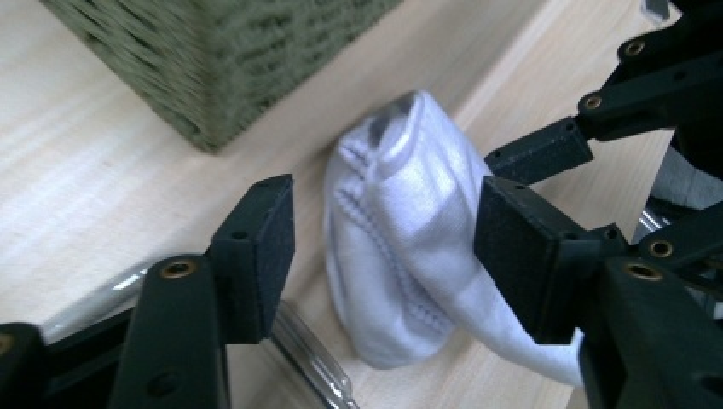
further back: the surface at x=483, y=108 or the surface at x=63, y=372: the surface at x=483, y=108
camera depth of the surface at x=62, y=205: 12.2 centimeters
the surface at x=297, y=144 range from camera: 15.5 centimeters
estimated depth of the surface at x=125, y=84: 14.1 centimeters
